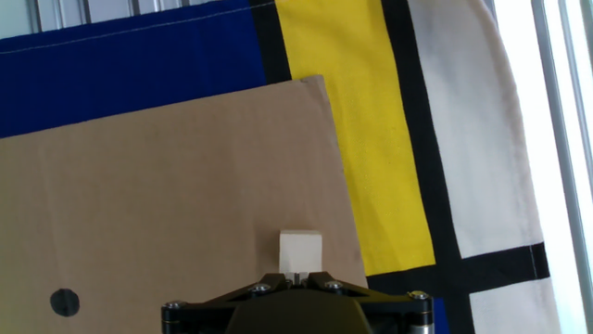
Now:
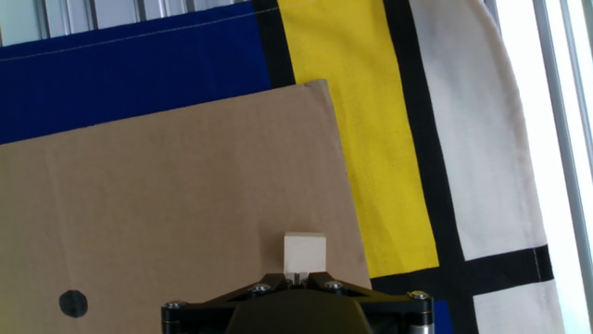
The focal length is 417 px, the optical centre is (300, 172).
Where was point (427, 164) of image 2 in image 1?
[424, 161]
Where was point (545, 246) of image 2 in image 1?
[541, 243]
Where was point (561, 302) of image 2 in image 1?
[557, 300]
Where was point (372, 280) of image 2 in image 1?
[367, 278]
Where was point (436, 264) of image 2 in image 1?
[433, 262]
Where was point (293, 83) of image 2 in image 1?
[289, 78]
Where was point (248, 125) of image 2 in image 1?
[244, 121]
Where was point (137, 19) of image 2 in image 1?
[130, 13]
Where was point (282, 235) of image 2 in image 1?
[277, 233]
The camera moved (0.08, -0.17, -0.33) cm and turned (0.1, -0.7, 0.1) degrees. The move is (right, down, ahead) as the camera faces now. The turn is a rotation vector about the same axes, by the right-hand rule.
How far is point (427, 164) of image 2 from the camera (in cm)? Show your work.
Match in image 1: (424, 161)
Lens distortion: small
Corrected for the turn = (424, 161) rotated by (-0.1, 0.7, -0.1) degrees = (430, 161)
Parallax in x = 430 - 427 = 3 px, too small to triangulate
Depth: about 33.5 cm
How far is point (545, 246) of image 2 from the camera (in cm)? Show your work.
Match in image 1: (541, 243)
Lens distortion: small
Corrected for the turn = (541, 243) rotated by (-0.1, 0.7, -0.1) degrees = (548, 244)
Parallax in x = 548 - 545 = 3 px, too small to triangulate
Depth: about 33.2 cm
